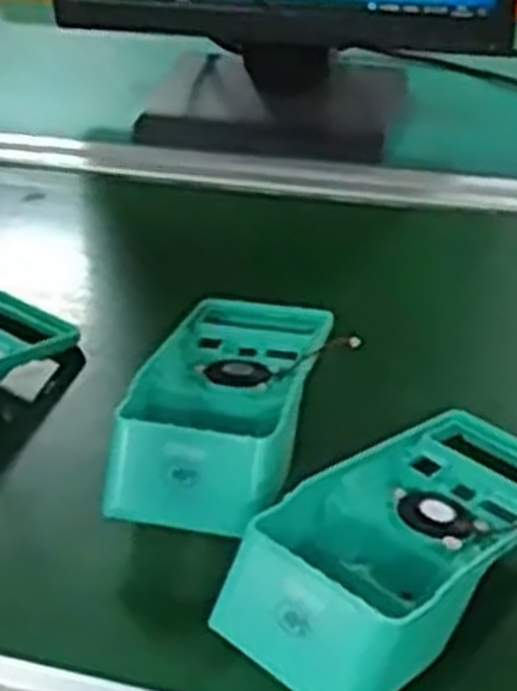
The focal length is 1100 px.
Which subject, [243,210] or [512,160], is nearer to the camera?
[243,210]

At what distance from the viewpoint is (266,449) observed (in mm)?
513

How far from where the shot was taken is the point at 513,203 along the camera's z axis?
2.532 feet

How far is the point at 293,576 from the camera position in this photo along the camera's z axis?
45.5 centimetres

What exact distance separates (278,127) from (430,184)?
0.524 ft

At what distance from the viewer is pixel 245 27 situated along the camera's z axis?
2.901 feet

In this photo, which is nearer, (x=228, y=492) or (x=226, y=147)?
(x=228, y=492)

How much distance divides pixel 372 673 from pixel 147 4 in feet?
1.96

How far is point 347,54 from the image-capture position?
0.91 m

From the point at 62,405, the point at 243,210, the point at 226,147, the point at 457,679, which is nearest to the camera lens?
the point at 457,679

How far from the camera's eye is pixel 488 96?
87.3 centimetres

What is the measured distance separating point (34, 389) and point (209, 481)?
18.7cm

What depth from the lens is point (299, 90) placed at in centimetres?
90.3

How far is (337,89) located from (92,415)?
1.369 ft

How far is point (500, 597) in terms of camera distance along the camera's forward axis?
0.51 meters

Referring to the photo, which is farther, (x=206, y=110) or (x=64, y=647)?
(x=206, y=110)

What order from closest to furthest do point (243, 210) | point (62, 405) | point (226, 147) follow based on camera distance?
point (62, 405) → point (243, 210) → point (226, 147)

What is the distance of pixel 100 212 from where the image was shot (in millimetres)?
810

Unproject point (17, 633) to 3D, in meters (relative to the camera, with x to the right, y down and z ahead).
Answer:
(-0.108, 0.127, 0.502)

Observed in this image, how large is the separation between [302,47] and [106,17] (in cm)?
16.6

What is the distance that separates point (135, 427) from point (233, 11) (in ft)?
1.48

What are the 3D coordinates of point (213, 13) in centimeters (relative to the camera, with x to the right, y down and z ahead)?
(-3.6, -26.8, 86.8)

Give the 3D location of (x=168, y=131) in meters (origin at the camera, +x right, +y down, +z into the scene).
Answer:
(-0.071, -0.169, 0.856)
